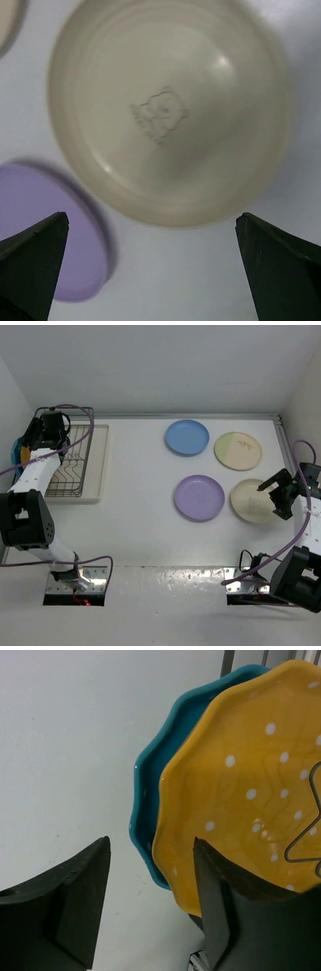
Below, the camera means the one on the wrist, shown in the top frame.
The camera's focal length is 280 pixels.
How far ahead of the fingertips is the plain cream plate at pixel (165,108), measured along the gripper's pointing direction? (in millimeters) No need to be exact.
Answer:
113mm
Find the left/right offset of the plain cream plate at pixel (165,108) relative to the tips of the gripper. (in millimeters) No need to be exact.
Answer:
right by 12mm
